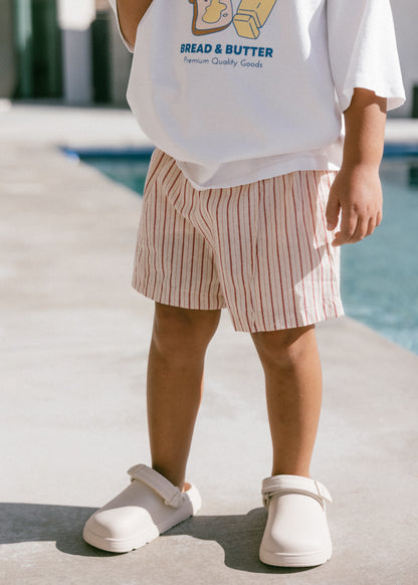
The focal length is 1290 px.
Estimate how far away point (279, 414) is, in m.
1.771
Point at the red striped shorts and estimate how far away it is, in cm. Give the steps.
Position in the image: (239, 248)
Opposite edges: (141, 224), (338, 270)
Span in the image = √((338 - 141)² + (270 - 224)²) = 202 px
Physical span ≈ 27.0 cm
Depth = focal length · physical span / span in the image = 1290 · 27.0 / 202 = 172.4 cm
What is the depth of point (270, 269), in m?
1.714
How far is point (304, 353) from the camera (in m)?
1.754
